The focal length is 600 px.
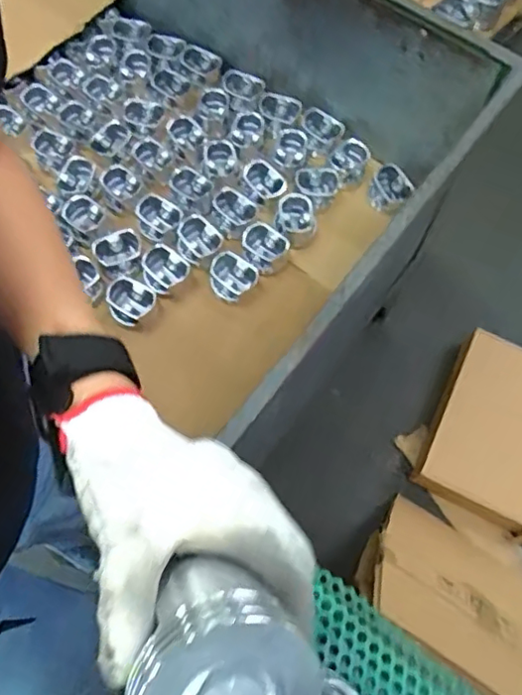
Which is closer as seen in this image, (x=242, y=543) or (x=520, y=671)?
(x=242, y=543)

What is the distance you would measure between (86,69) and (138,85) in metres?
0.104

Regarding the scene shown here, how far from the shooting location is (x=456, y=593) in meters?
0.934

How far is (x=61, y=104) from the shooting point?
107.9 cm

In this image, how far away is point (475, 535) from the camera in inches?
45.61

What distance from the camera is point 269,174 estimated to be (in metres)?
1.010

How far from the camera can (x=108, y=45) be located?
114.0cm

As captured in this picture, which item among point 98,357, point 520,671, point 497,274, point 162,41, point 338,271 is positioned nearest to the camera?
point 98,357

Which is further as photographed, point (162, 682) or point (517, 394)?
point (517, 394)

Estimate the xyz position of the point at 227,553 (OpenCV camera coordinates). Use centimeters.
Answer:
(-1.5, 9.0, 25.9)

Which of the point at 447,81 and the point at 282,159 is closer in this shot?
the point at 447,81

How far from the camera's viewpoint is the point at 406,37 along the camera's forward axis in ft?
2.711

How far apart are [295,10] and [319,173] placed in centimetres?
24.6

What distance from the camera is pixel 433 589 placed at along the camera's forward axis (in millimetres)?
905

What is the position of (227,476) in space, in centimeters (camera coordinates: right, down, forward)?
(-1.6, 6.2, 28.4)

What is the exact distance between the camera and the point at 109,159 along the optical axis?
3.376 feet

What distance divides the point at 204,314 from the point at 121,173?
0.286m

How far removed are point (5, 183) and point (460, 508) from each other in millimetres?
1080

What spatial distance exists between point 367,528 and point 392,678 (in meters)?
0.751

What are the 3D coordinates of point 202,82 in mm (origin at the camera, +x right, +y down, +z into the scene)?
(-105, -477, 1087)

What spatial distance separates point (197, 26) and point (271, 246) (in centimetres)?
46.3

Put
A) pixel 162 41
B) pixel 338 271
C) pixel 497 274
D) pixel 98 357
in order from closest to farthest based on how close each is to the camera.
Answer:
pixel 98 357
pixel 338 271
pixel 162 41
pixel 497 274

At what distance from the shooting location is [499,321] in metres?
1.799
